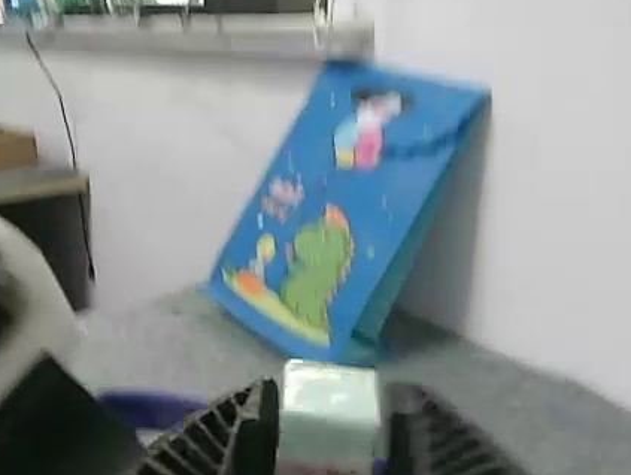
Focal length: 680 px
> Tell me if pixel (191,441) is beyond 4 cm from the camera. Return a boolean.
True
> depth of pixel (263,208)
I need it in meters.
0.586 m
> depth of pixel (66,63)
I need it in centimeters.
96.2 cm
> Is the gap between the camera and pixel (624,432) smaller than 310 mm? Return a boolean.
False
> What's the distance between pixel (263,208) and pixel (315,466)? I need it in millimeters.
476 mm
